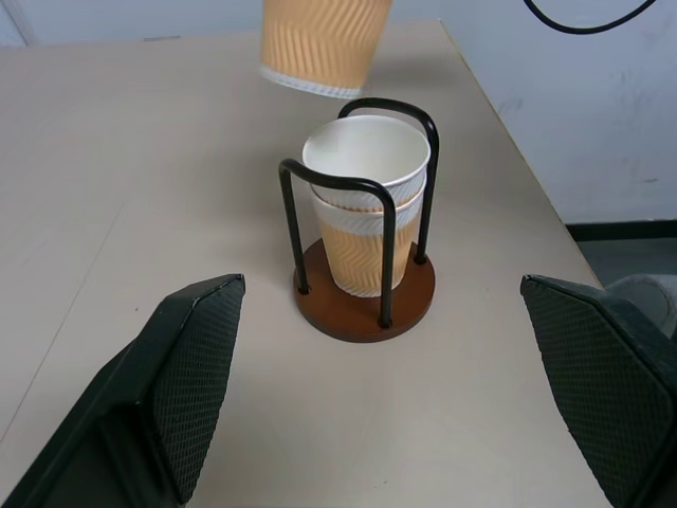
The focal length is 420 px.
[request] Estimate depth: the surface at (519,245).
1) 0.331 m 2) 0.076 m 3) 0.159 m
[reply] 1
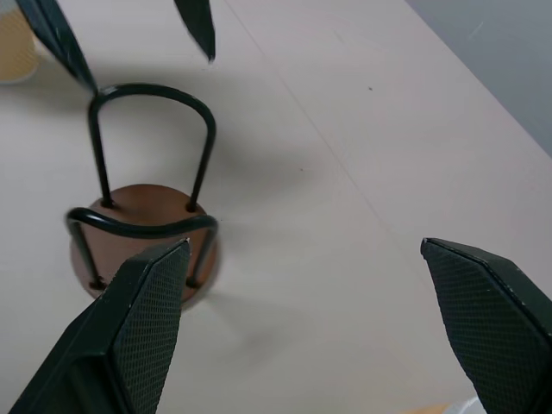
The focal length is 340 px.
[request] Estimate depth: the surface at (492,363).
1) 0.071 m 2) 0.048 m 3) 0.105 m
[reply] 1
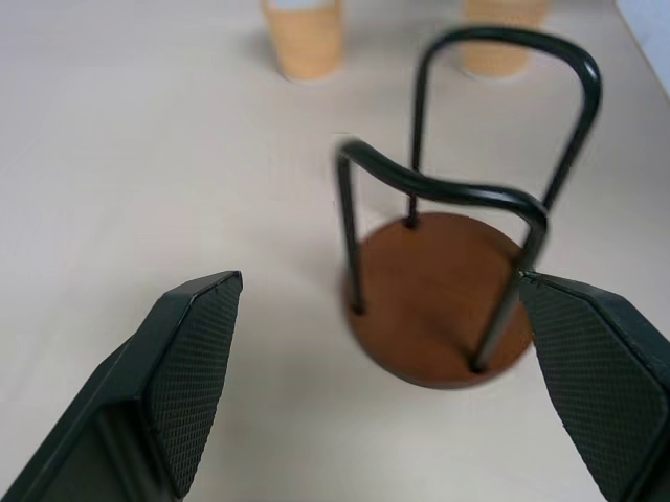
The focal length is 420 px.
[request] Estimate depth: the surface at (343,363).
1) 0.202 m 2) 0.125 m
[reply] 1
